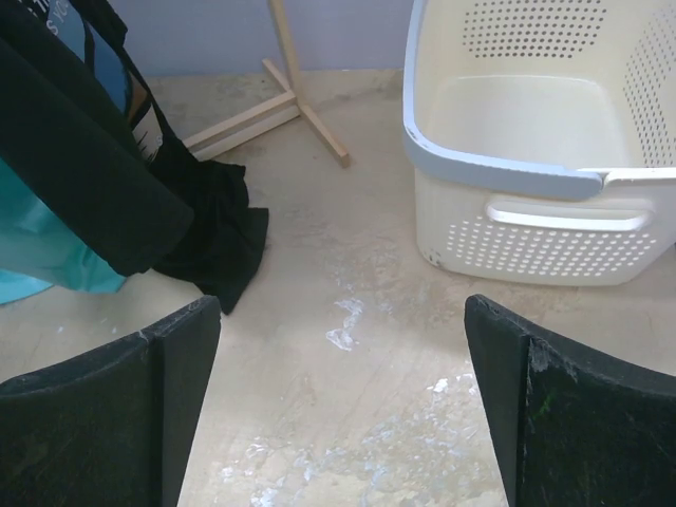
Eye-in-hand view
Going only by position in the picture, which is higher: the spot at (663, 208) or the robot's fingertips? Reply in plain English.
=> In the picture, the spot at (663, 208) appears higher than the robot's fingertips.
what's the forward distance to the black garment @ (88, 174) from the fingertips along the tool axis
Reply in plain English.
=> Along where the gripper points, the separation between its tips and the black garment @ (88, 174) is 5.3 inches.
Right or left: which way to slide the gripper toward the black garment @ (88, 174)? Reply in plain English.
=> From the hand's current position, the black garment @ (88, 174) is to the left.
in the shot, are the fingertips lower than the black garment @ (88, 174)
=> Yes.
